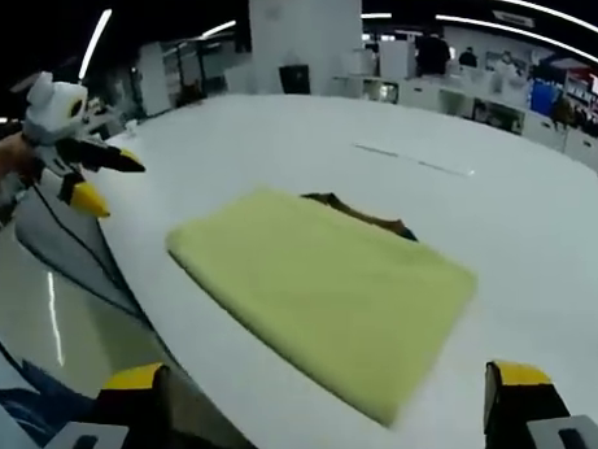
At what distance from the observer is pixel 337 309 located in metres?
0.266

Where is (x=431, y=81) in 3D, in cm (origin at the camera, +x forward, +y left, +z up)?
(222.3, -125.3, 145.5)

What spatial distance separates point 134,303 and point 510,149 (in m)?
0.995

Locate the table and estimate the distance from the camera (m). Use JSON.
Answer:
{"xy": [538, 261], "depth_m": 0.276}

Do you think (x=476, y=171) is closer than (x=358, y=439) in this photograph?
No

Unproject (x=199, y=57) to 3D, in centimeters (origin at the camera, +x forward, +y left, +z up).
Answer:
(531.0, 242.0, 393.9)

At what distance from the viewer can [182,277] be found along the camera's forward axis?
1.095ft

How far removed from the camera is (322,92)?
9.549ft

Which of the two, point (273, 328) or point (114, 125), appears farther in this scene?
point (114, 125)

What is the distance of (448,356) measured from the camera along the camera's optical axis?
0.203 meters

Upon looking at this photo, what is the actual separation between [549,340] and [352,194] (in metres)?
0.371

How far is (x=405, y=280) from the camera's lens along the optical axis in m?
0.285

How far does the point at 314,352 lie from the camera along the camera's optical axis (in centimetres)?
22.7

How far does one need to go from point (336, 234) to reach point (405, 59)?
2.480 m

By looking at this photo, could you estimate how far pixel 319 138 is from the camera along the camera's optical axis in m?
0.736

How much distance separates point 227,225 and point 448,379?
0.357m

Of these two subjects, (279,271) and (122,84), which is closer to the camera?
(279,271)

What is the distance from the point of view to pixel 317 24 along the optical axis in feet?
8.173
